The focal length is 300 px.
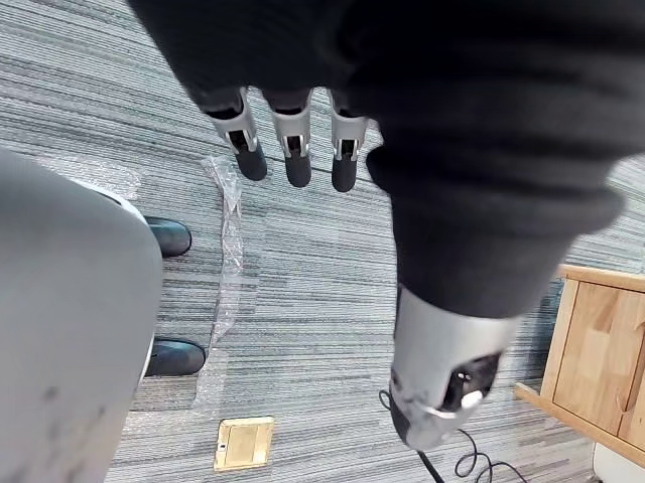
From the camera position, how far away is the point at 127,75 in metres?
0.518

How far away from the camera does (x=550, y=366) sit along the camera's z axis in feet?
2.754

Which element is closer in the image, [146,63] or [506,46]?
[506,46]

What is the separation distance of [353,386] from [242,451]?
269mm

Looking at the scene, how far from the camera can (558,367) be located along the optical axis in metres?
0.823

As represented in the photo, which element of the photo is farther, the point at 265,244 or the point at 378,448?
the point at 378,448

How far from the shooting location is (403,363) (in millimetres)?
66

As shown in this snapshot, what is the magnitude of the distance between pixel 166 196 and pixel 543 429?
1385mm

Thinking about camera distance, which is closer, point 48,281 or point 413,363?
point 413,363

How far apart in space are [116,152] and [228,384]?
0.471m

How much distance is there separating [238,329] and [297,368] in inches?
6.35

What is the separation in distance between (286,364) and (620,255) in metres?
1.247

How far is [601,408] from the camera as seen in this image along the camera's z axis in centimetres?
72.3

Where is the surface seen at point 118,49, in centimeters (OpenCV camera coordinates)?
(-35.7, -34.0, 51.0)

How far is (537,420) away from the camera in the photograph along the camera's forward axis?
1053 millimetres

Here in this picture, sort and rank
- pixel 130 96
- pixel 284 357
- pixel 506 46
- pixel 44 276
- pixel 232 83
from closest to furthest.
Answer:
pixel 506 46, pixel 232 83, pixel 44 276, pixel 130 96, pixel 284 357

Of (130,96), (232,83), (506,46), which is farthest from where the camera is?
(130,96)

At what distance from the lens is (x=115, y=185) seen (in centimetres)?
52.3

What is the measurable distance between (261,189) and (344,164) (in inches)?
18.02

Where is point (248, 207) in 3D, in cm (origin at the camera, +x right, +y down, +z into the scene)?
(-15.9, -8.4, 58.9)

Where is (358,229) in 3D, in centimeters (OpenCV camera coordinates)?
(6.2, -4.8, 68.2)

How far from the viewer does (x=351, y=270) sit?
0.686 meters

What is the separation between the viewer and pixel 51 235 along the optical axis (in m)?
0.157
